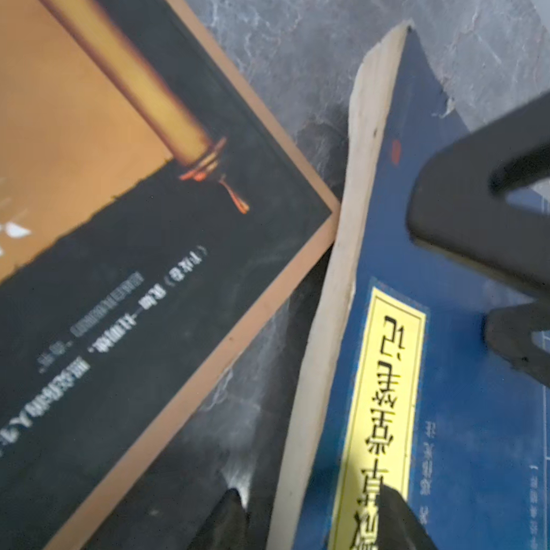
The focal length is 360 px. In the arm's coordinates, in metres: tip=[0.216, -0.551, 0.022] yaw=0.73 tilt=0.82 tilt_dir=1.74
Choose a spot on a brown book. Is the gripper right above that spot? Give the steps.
Brown book: at (23, 306)
Spot straight below the gripper: (309, 506)
Offset right in the image ≈ -0.064 m
Offset up in the image ≈ 0.044 m
Image right, in the arm's axes = (cos(yaw), sin(yaw)) = (cos(0.73), sin(0.73)) = (0.745, 0.667)
Image up, in the arm's axes = (-sin(yaw), cos(yaw)) = (-0.667, 0.745)
Move = offset right * image right + offset up * image up = -0.064 * (0.745, 0.667) + 0.044 * (-0.667, 0.745) = (-0.077, -0.010) m
Goal = tip + move = (0.216, -0.551) + (-0.077, -0.010) = (0.139, -0.561) m
Distance to move = sqrt((-0.077)^2 + (-0.010)^2) = 0.078 m
Lined up (within 0.02 m)? 0.078 >= 0.02, so no
